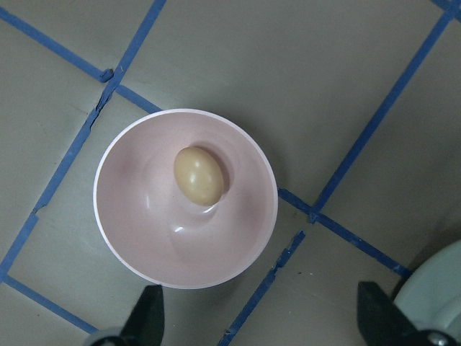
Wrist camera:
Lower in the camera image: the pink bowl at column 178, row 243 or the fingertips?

the fingertips

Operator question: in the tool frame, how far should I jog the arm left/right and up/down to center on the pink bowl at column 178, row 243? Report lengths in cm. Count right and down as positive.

-6.2, 2.1

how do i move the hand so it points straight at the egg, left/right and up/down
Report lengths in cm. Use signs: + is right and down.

-4.4, -4.5

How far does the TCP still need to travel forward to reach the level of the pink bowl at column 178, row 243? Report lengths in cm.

14.3

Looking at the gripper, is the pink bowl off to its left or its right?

left

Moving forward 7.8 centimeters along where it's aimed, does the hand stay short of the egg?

yes

